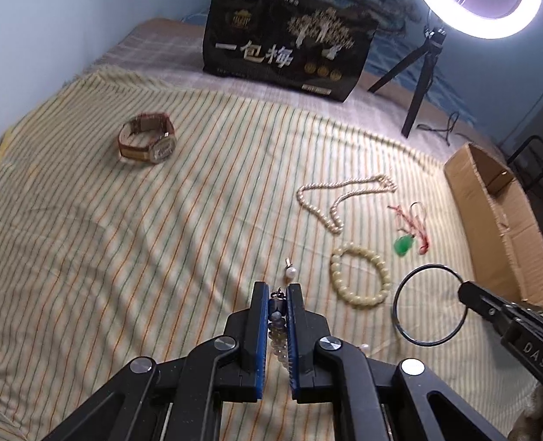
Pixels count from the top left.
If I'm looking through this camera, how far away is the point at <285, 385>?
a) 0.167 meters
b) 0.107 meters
a
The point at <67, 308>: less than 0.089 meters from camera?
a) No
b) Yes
a
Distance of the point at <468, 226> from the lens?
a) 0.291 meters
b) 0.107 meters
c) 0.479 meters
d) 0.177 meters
a
